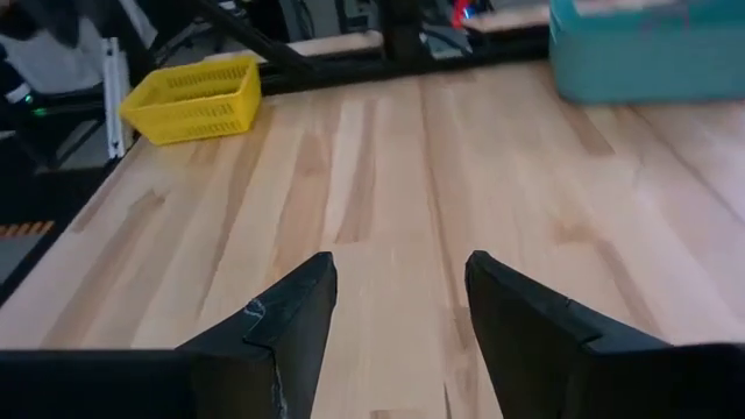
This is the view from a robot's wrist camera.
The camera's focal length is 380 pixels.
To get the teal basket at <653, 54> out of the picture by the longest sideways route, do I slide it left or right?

Left.

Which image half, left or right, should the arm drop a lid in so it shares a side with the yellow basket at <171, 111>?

Left.

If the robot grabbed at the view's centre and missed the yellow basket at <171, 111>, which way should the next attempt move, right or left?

Left.

